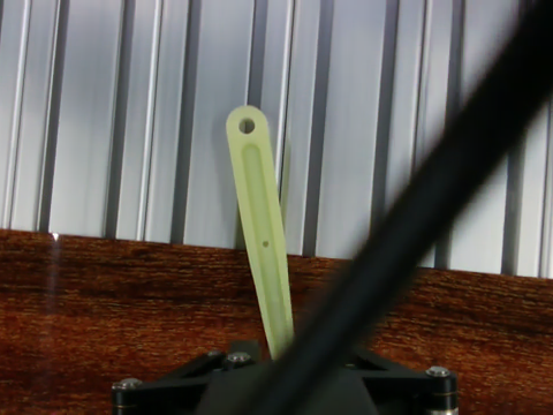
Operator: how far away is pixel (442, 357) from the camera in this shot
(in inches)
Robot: About 12.0 inches.
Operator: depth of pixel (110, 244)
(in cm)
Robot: About 31.0 centimetres.
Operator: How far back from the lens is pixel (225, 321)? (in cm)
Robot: About 30.8 centimetres.
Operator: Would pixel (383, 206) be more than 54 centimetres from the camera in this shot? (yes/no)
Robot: No.
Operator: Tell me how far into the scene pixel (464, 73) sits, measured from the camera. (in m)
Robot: About 0.314 metres.
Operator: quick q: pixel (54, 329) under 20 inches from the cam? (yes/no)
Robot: Yes.
